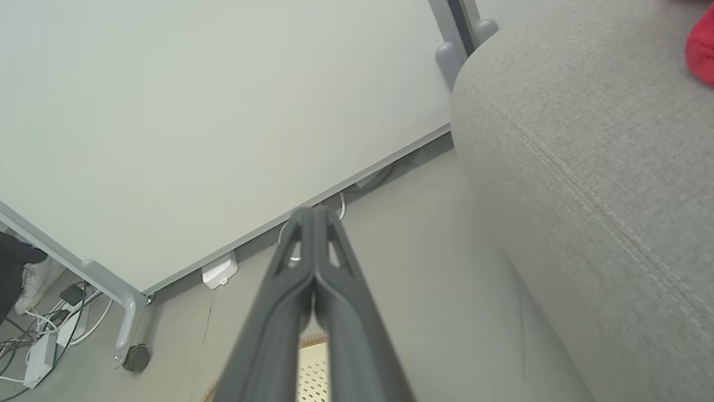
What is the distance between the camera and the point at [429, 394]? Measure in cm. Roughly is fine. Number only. 55
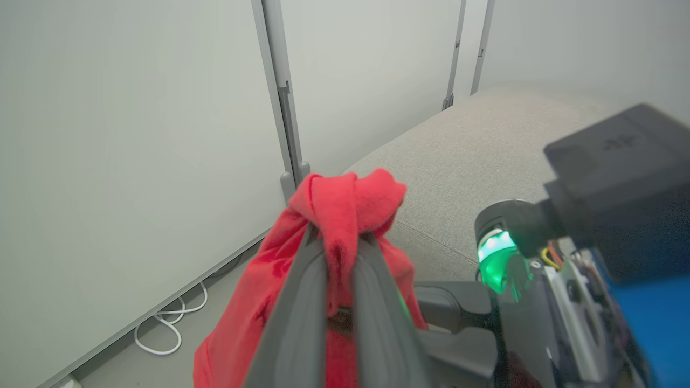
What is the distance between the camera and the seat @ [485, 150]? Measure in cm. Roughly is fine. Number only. 59
